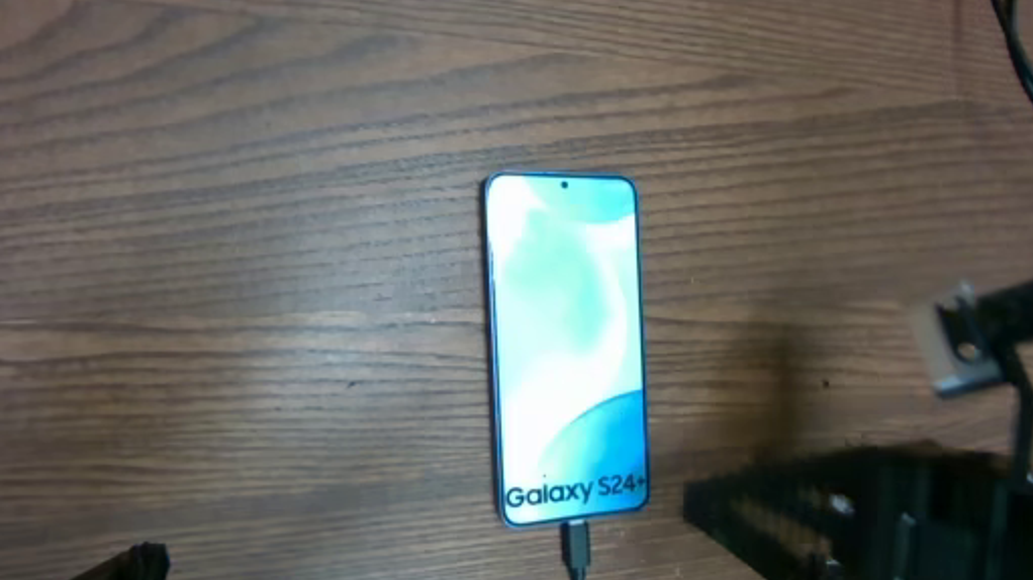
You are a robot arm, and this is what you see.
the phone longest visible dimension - 16 centimeters
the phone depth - 30 centimeters
